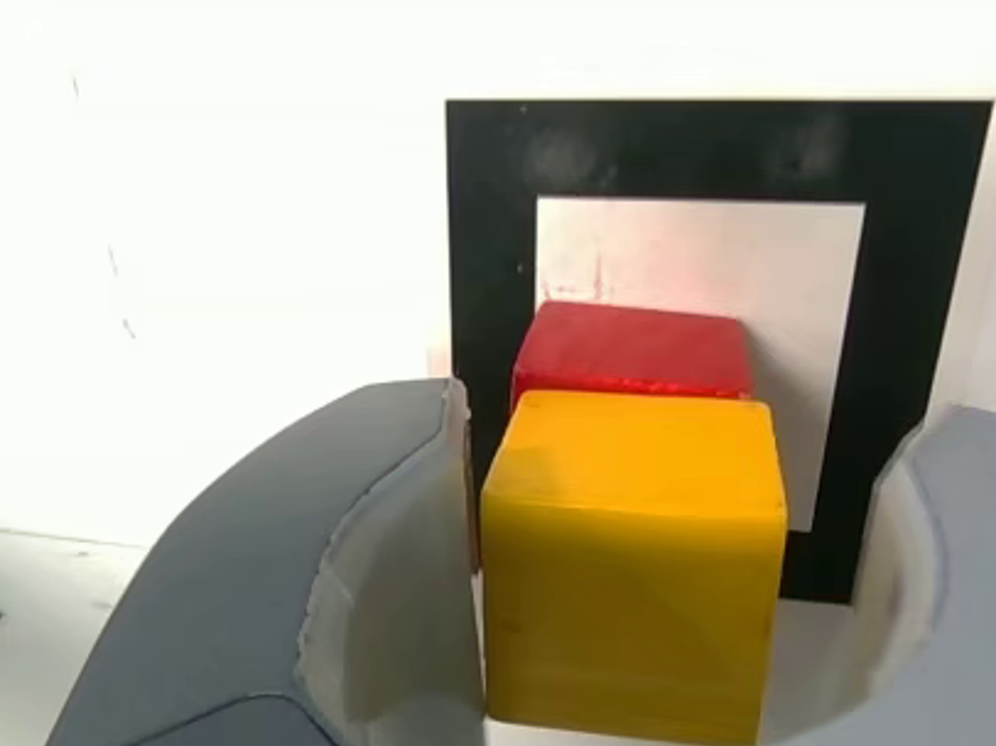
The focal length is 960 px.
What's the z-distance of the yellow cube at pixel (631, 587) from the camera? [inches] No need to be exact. Roughly 5 in.
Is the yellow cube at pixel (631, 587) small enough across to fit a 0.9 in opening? No.
